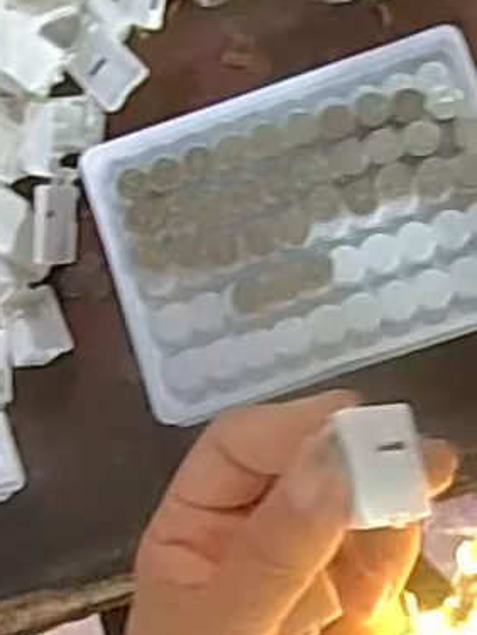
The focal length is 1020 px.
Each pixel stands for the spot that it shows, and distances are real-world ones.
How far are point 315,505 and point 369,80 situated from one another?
15.8 centimetres

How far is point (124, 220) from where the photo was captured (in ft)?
1.086

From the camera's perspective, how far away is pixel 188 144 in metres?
0.332

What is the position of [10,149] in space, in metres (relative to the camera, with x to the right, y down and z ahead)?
(-0.077, -0.056, 0.341)

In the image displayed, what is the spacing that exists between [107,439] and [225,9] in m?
0.157

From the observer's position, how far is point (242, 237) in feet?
1.071

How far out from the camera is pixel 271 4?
1.175 ft

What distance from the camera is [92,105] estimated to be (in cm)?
35.4

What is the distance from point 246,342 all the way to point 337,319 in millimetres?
30

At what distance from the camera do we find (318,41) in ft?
1.171

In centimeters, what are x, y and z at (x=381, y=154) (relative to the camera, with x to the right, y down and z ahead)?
(4.5, -5.2, 32.3)

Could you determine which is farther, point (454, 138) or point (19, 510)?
point (19, 510)

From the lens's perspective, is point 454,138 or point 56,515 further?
point 56,515

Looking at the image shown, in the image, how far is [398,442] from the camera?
0.236 metres

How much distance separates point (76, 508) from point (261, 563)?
0.132 m

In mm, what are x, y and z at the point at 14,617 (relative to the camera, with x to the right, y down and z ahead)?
(-76, 101, 350)

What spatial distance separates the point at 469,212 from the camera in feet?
1.050

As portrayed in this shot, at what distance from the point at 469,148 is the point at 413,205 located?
0.99 inches

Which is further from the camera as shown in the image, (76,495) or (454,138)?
(76,495)

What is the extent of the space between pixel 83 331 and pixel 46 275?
0.024 metres

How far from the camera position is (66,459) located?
354 mm
